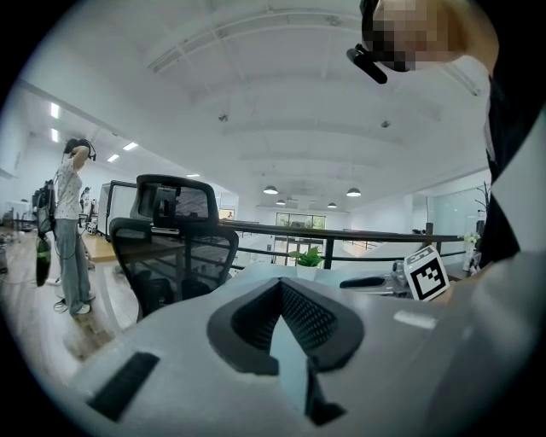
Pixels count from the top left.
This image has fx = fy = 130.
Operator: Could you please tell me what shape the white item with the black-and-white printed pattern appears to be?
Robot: It looks like a cube or box with square faces.
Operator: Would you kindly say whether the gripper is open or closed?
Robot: The gripper's jaws appear to be closed, with their tips close together.
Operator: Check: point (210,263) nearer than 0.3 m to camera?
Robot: no
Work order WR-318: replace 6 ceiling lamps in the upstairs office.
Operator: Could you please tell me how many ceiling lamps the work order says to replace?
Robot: The work order says to replace 6 ceiling lamps.
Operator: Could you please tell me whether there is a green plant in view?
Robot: Yes, there is.
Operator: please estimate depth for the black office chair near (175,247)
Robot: 0.38 m
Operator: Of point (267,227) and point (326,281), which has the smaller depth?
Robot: point (326,281)
